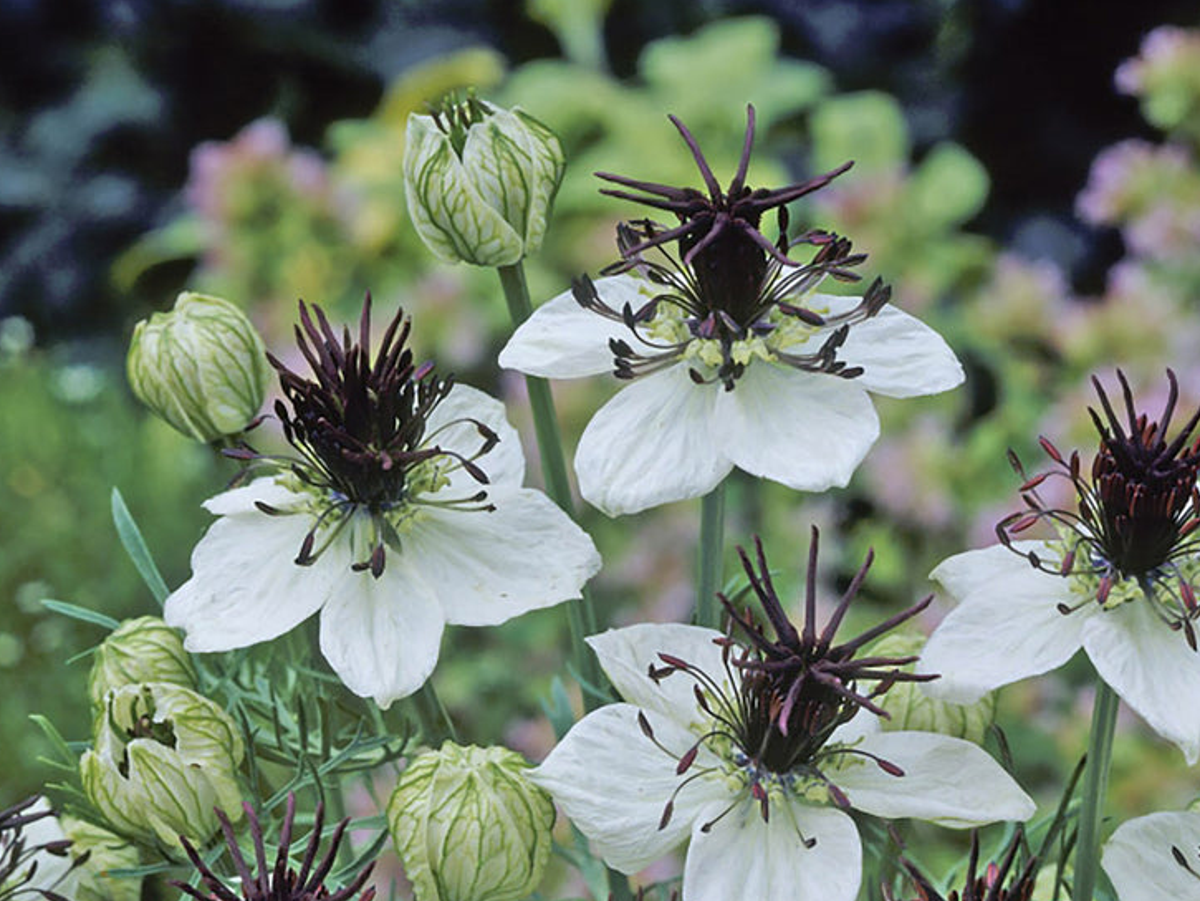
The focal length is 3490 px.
distance from camera to the nigella flower near (760, 766) (m): 0.333
pixel (313, 524) camera distance (m): 0.345
line length the white petal near (772, 885) to the nigella flower near (760, 766) (m): 0.013
the white petal near (772, 885) z distance from camera (m): 0.326
pixel (753, 337) depth (m): 0.345
